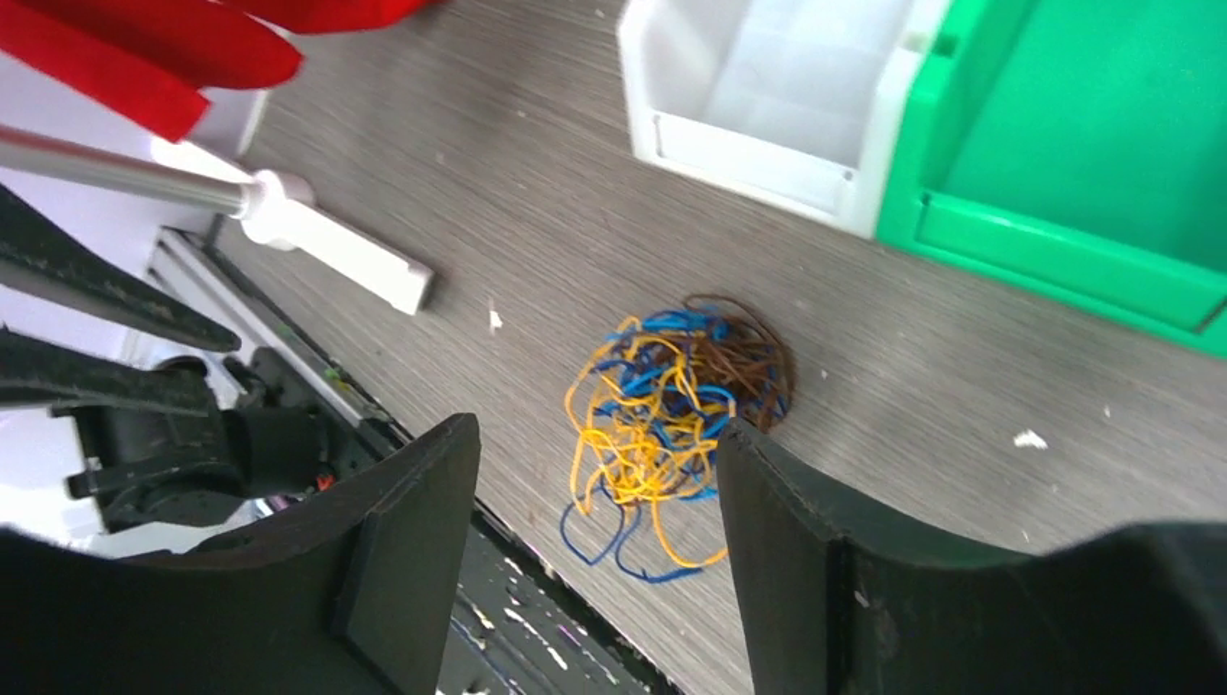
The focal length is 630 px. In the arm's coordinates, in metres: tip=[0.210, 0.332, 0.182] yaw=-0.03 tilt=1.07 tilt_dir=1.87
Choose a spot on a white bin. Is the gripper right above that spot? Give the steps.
White bin: at (769, 80)
Going straight down, the gripper lands at: (782, 426)
Gap right in the image ≈ 0.002 m
Gap up in the image ≈ 0.167 m
Image right, in the arm's axes = (cos(yaw), sin(yaw)) = (cos(-0.03), sin(-0.03)) = (1.000, -0.030)
Image up, in the arm's axes = (-sin(yaw), cos(yaw)) = (0.030, 1.000)
Move = gap right × image right + gap up × image up = 0.002 × (1.000, -0.030) + 0.167 × (0.030, 1.000) = (0.007, 0.167) m
Goal = tip + move = (0.210, 0.332) + (0.007, 0.167) = (0.217, 0.499) m
Length of the move = √(0.007² + 0.167²) = 0.167 m
Lined up (within 0.02 m)? 0.167 ≥ 0.02, so no
